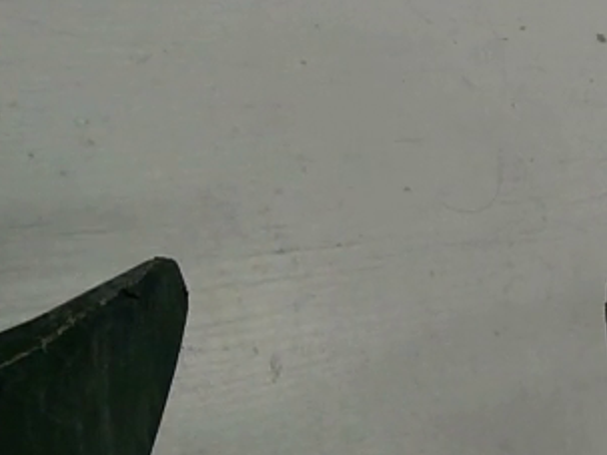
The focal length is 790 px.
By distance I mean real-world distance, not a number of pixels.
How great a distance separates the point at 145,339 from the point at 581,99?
306mm

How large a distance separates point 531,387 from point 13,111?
22.2 centimetres

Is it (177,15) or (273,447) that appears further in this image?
(177,15)

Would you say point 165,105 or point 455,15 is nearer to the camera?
point 165,105

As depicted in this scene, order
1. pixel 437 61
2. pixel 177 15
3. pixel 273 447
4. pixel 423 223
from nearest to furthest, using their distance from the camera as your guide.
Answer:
pixel 273 447 → pixel 177 15 → pixel 423 223 → pixel 437 61

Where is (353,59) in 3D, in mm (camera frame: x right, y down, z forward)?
(21, -70, 326)

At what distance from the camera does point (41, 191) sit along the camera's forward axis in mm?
262

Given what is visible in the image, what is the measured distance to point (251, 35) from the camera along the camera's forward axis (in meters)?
0.308

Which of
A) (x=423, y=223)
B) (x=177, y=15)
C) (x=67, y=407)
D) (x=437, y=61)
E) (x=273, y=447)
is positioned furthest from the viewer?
(x=437, y=61)

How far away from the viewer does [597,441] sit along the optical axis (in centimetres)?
32.9

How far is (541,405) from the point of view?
32.2 cm

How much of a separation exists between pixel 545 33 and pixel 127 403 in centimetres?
31.8

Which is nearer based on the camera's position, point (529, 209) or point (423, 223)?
point (423, 223)

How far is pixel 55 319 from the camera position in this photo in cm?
11.7

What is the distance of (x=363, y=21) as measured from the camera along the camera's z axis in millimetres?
334

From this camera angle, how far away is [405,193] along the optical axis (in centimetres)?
32.0

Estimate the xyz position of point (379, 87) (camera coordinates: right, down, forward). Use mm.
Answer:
(32, -59, 328)

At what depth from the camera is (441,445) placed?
29.8 cm

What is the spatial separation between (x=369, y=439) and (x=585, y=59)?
0.229 metres

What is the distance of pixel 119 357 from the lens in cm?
12.6

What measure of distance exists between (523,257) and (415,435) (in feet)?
0.311

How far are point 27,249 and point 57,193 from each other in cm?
2.0

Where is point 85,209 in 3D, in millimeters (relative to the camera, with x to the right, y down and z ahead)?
(-69, -6, 266)
